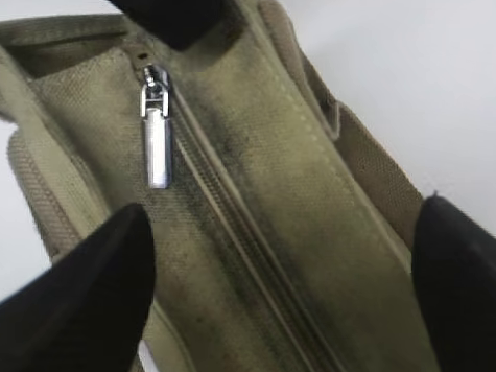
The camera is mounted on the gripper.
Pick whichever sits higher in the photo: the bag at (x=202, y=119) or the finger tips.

The bag at (x=202, y=119) is higher in the photo.

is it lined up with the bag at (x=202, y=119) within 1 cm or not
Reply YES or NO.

NO

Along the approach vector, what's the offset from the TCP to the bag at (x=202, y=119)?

Something like 4.8 cm.

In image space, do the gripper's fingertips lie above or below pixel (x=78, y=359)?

The gripper's fingertips appear above pixel (x=78, y=359) in the image.

